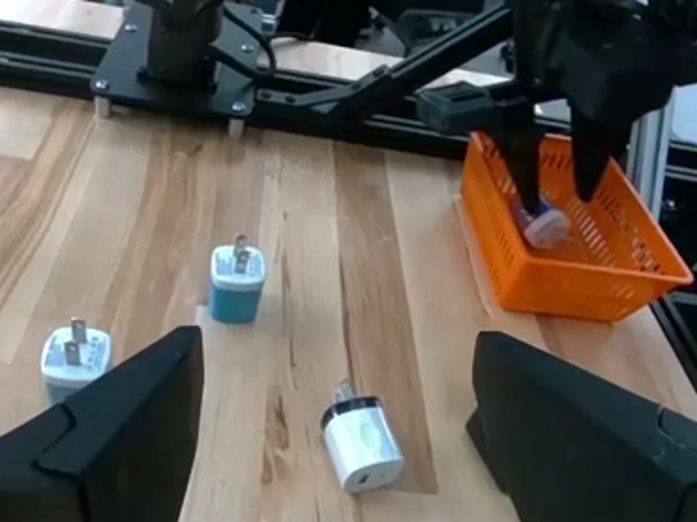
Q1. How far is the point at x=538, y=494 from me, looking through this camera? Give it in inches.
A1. The point at x=538, y=494 sits about 3.5 inches away.

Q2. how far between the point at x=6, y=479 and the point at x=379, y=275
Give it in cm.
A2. ~35.6 centimetres

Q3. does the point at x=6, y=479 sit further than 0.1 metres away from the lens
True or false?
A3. false

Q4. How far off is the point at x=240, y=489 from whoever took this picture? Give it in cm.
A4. It's about 27.8 centimetres away.

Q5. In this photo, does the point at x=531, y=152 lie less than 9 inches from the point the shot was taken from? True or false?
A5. false

